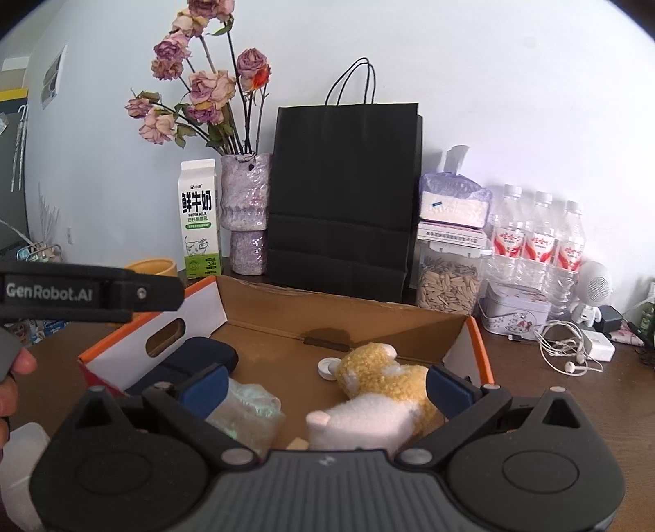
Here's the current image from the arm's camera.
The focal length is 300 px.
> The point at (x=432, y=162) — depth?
48.8 cm.
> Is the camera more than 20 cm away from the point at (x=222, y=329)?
Yes.
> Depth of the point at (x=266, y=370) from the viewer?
32.7 cm.
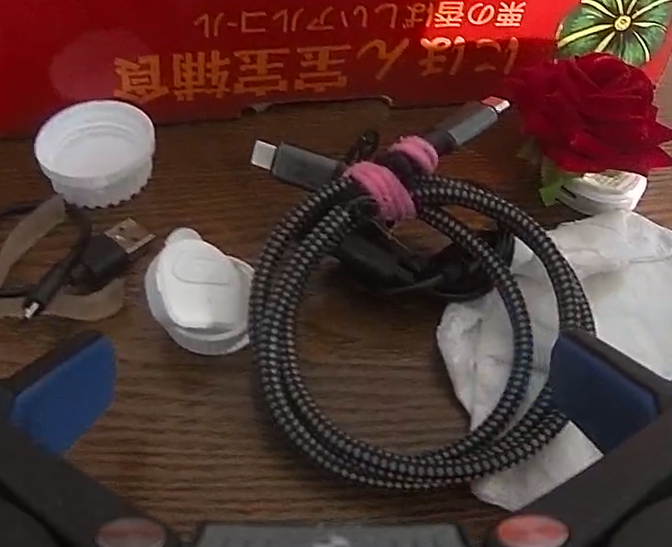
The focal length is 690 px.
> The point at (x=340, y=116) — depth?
25.6 cm.
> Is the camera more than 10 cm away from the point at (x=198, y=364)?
Yes.
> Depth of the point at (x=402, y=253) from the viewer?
19.9 cm.
